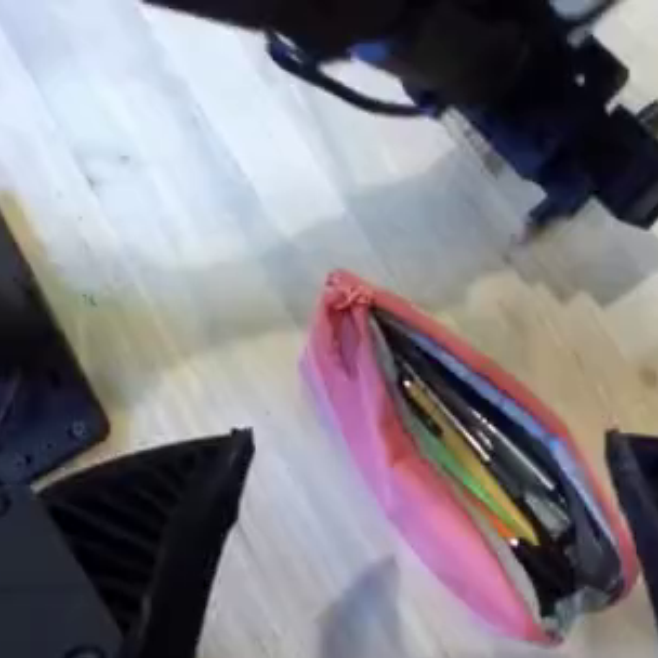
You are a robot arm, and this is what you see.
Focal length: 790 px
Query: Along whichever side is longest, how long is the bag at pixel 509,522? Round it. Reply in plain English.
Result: Roughly 0.22m at its longest.
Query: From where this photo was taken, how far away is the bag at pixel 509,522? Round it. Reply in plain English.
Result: Approximately 0.42m.
